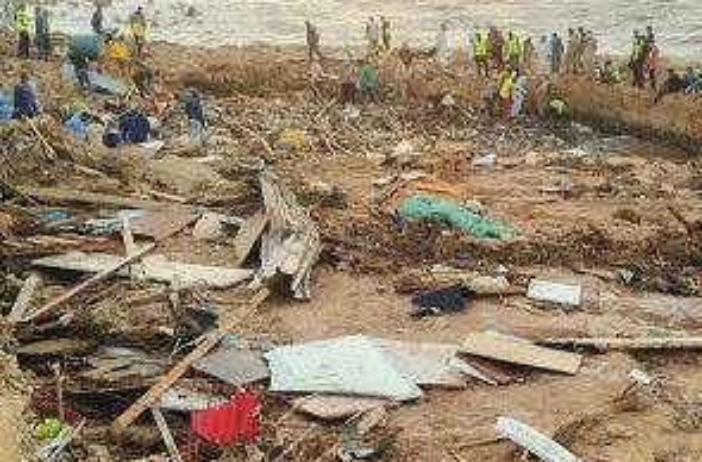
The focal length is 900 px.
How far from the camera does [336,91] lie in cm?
2332

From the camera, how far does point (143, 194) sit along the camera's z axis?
1172 centimetres

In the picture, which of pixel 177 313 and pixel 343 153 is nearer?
pixel 177 313

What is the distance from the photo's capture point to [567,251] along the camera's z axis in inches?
406

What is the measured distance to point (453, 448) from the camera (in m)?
6.09

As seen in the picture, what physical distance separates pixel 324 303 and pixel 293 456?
3.17 meters

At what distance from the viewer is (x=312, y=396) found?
675 cm

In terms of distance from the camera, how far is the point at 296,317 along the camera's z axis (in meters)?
8.40

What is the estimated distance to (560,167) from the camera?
16.3 m

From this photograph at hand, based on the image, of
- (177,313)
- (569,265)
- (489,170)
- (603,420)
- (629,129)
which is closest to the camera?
(603,420)

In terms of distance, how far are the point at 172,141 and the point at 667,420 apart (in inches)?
461

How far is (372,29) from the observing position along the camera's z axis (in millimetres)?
30472

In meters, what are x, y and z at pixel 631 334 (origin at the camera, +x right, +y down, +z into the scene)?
(2.60, 0.95, 8.02)

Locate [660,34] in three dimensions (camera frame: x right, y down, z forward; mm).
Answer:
(14675, -9284, 42212)

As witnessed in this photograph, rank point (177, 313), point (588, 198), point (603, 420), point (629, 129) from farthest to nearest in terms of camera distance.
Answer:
point (629, 129) > point (588, 198) > point (177, 313) > point (603, 420)

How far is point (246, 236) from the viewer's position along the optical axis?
996cm

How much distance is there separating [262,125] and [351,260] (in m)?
9.97

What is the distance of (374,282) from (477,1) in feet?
238

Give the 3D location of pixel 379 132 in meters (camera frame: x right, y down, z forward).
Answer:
(0.65, -2.09, 19.64)

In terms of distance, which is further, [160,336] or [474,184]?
[474,184]

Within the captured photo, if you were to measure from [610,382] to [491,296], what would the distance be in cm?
213

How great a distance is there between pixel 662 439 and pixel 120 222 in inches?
250

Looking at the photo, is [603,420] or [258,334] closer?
[603,420]
